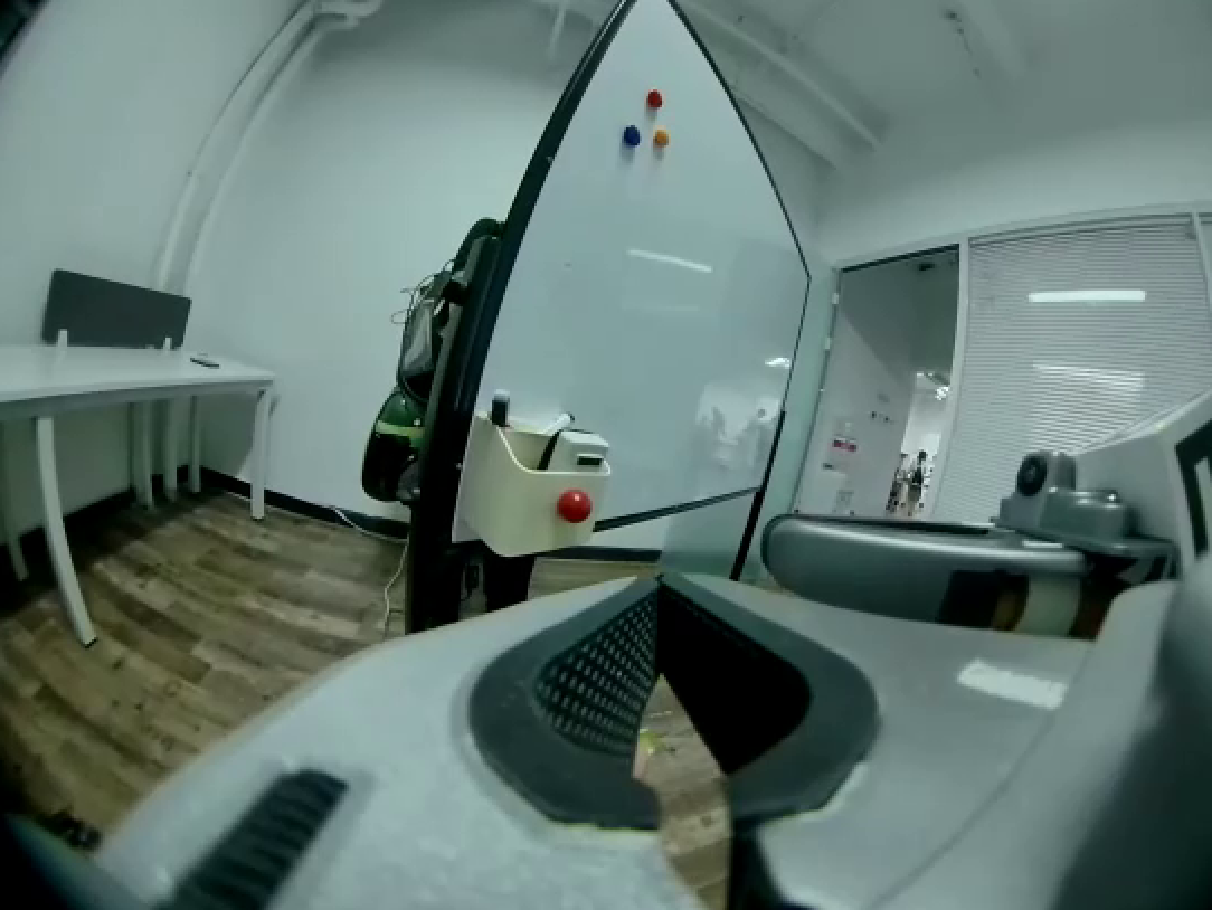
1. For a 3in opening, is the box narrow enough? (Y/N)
N
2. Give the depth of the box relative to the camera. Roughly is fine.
The box sits about 10in away.
